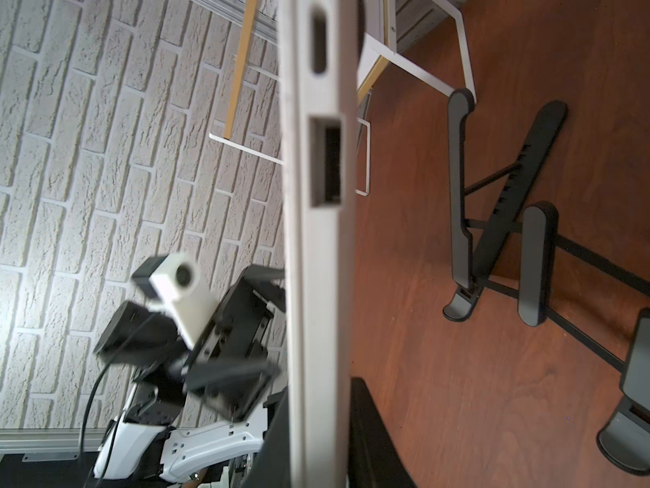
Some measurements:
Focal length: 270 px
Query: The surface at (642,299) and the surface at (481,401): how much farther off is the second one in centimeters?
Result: 10.0
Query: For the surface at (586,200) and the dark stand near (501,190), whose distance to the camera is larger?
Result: dark stand near (501,190)
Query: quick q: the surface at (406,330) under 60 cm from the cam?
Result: Yep.
